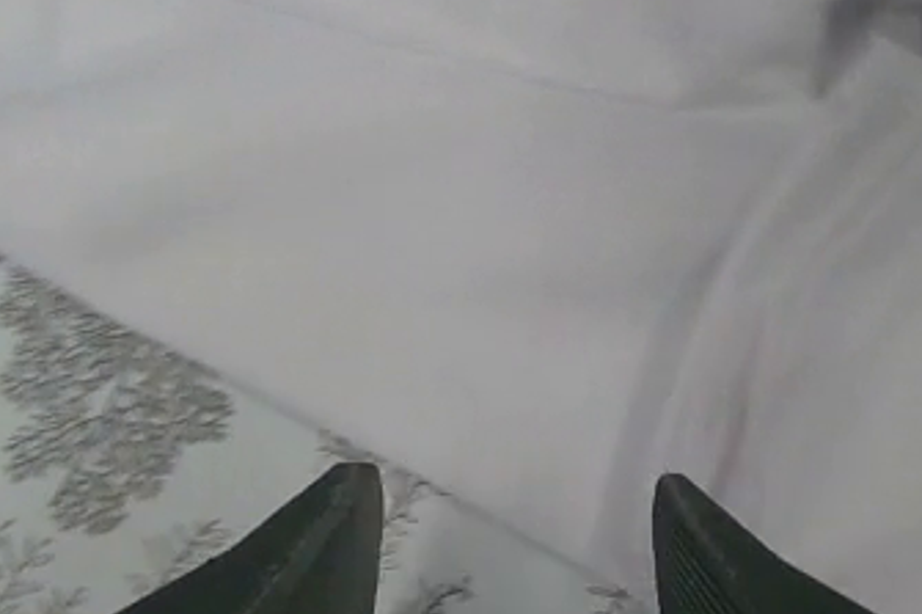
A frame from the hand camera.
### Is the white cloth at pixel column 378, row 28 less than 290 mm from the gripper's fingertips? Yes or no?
yes

